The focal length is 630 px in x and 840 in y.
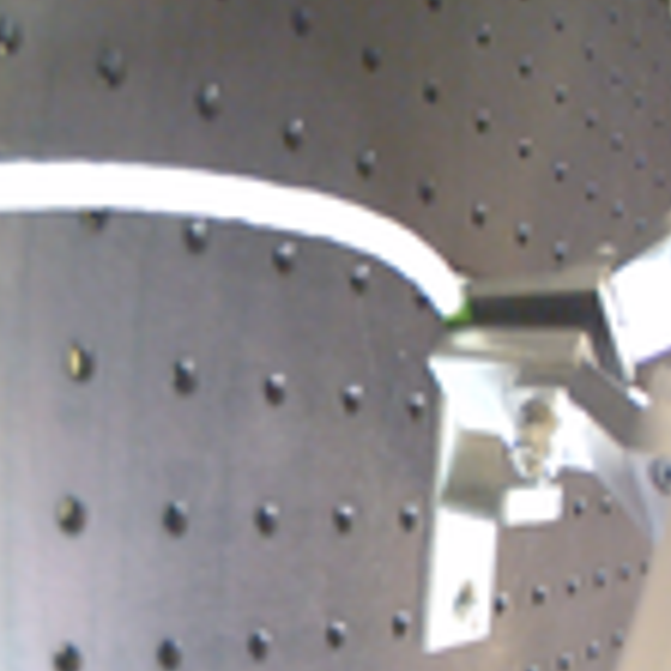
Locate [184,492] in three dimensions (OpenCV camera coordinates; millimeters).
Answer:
(-35, 27, 142)

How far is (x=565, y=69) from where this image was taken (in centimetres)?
24.5

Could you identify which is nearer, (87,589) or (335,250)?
(87,589)

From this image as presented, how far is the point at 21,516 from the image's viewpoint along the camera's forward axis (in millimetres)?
119

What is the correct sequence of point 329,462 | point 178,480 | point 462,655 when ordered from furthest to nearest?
point 462,655
point 329,462
point 178,480

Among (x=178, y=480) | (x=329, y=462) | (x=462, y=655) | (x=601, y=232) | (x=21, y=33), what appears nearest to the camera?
(x=21, y=33)

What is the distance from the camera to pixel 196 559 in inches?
5.66

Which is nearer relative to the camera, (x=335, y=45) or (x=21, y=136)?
(x=21, y=136)

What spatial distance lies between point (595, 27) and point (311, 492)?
21.1 cm

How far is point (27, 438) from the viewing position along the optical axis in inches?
4.74

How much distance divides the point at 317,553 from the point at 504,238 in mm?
107

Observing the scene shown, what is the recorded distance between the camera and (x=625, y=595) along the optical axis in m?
0.27

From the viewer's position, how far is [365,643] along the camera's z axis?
0.17m

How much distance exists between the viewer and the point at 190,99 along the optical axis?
14.4 centimetres

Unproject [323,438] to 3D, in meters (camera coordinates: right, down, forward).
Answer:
(-0.003, 0.020, 0.167)

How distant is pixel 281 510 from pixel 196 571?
0.03 m

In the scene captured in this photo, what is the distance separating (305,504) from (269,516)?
0.01 m

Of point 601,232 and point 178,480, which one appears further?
point 601,232

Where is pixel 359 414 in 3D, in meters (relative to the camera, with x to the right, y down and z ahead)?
(0.007, 0.016, 0.174)

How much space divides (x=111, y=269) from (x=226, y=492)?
0.05 m

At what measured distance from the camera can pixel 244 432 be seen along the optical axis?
15.2 centimetres

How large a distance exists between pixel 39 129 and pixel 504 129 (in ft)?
0.52

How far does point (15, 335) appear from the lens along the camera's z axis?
11.9cm
